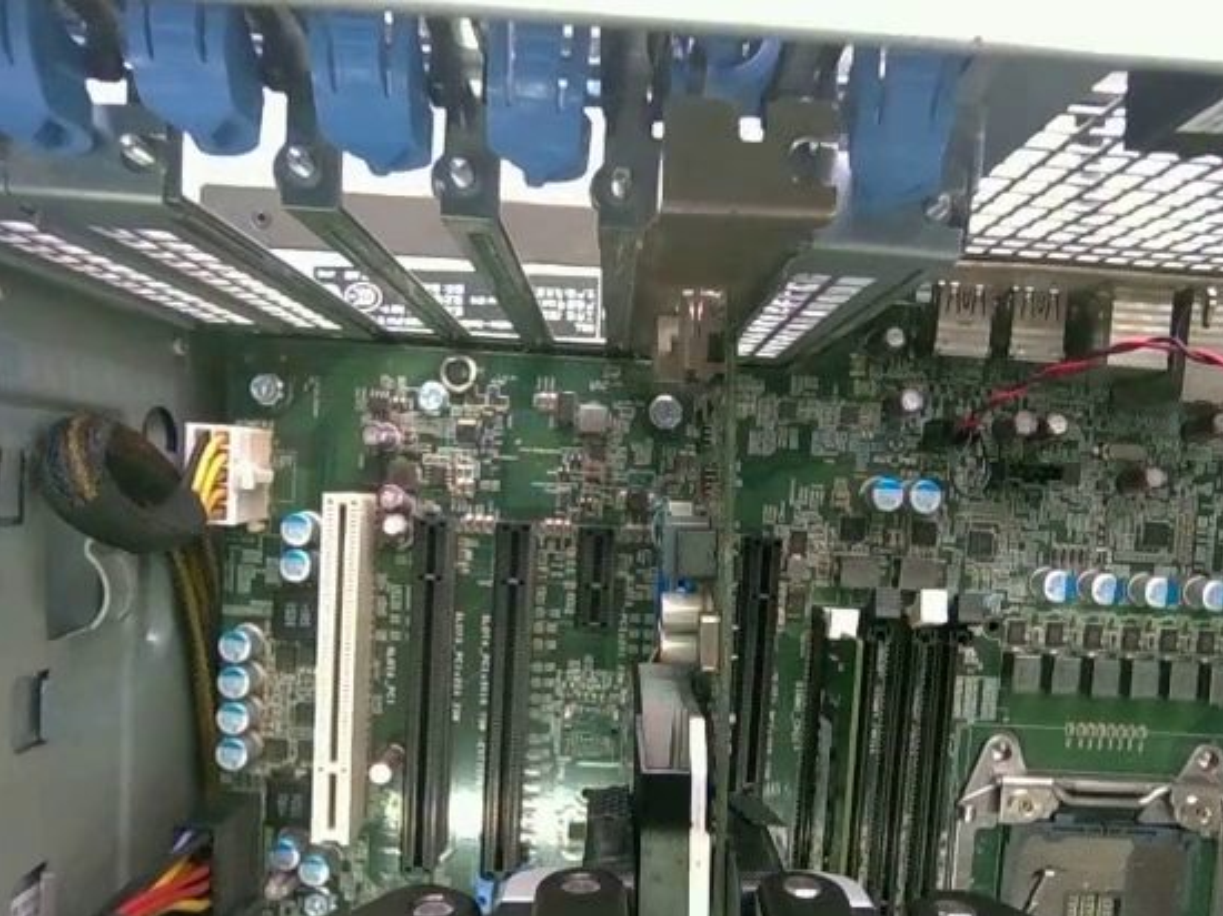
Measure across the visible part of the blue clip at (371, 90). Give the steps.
True span ≈ 1.2 cm
Edges: (317, 99), (422, 82)
Span in the image = √((422 - 317)² + (99 - 82)²) = 106 px
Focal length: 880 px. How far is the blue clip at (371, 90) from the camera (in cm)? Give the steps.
Depth = focal length × true span / span in the image = 880 × 1.2 / 106 = 10.0 cm
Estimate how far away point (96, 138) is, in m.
0.108
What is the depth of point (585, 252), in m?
0.134
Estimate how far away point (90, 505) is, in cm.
15.7
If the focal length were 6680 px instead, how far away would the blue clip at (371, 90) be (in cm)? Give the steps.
Depth = focal length × true span / span in the image = 6680 × 1.2 / 106 = 75.6 cm
